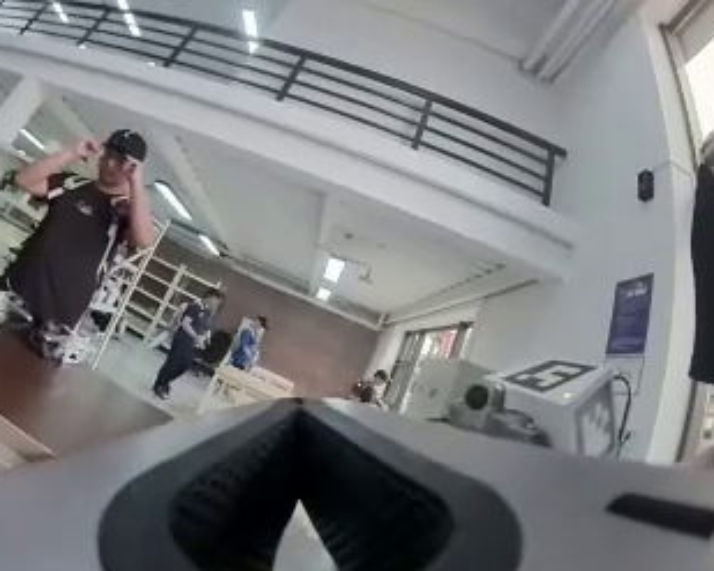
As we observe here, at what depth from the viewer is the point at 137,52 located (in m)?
2.526

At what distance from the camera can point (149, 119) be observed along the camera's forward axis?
237.2 cm

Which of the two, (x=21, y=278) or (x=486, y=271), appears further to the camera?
(x=486, y=271)

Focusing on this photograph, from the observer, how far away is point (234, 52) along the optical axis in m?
2.742

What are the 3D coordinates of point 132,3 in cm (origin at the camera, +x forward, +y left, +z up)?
(365.1, 341.9, 441.3)

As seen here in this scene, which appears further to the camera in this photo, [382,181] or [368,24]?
[368,24]

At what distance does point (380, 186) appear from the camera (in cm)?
255.6

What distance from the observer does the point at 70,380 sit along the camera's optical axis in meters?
0.844

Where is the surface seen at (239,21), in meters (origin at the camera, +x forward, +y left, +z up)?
(3.859, 1.560, 3.712)

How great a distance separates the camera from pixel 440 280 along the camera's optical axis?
460.8 centimetres

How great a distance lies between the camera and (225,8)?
12.034ft

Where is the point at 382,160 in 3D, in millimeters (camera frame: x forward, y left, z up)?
(2520, -209, 925)

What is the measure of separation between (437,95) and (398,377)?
453.3 cm

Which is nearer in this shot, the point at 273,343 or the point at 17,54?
the point at 17,54

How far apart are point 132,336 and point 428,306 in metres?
4.725

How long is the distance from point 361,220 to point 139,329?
3.978 meters

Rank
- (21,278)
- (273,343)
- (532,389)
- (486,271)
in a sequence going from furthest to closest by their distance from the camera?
1. (273,343)
2. (486,271)
3. (21,278)
4. (532,389)

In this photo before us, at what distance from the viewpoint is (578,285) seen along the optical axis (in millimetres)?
2449

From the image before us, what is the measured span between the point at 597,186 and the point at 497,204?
0.856m

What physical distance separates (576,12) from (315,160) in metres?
2.885

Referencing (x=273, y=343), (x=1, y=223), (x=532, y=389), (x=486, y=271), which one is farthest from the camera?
(x=273, y=343)

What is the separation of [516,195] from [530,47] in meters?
2.213

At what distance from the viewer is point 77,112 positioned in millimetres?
3058
